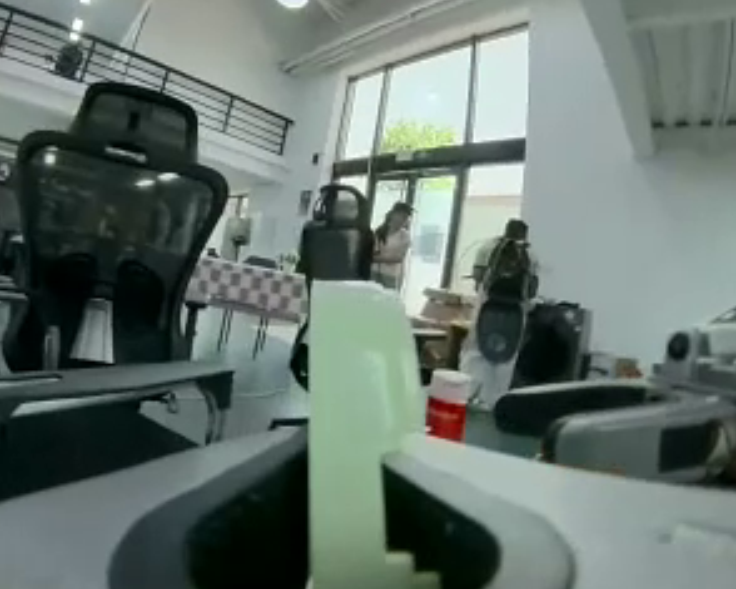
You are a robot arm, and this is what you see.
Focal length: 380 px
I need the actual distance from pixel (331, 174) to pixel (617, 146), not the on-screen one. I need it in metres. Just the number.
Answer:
4.27
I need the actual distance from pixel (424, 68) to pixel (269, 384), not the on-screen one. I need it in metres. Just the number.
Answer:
5.02
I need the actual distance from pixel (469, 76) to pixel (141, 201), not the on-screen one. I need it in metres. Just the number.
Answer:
5.06
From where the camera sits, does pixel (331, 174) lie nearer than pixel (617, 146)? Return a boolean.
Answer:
false
